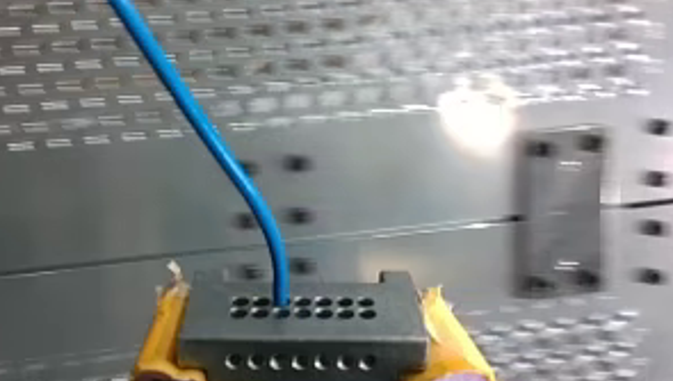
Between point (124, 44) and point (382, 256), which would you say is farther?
point (382, 256)

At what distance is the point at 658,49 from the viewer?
408 millimetres

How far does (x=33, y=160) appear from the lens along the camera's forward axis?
365 mm

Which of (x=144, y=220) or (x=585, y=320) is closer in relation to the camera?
(x=144, y=220)

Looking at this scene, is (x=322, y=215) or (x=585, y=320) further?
(x=585, y=320)

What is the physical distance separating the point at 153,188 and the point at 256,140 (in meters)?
0.063

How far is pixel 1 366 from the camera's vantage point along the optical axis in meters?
0.378

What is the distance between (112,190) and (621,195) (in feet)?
0.967

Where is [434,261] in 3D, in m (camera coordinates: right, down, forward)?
(0.058, 0.042, 0.407)

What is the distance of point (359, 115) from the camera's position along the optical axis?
1.274 feet

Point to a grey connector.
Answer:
(304,327)

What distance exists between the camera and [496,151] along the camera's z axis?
403mm

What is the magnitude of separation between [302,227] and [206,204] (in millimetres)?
56

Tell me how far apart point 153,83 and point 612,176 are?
26.9 cm

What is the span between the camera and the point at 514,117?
15.82 inches

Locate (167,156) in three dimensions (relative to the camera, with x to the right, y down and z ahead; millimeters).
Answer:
(-93, -19, 376)

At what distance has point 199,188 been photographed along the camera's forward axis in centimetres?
38.1

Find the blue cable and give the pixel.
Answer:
(183,108)

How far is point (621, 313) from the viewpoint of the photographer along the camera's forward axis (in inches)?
16.93
